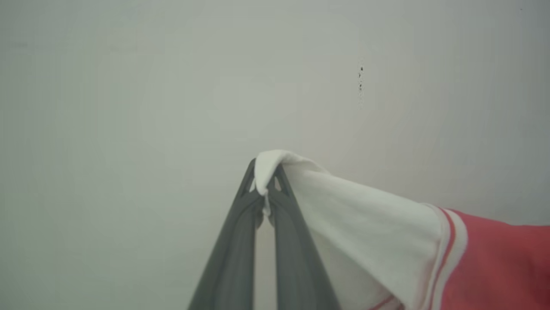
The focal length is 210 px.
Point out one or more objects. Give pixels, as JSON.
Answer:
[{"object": "white sleeve", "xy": [365, 215]}, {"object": "plain pale wall", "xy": [172, 86]}]

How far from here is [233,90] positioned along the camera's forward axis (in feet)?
1.260
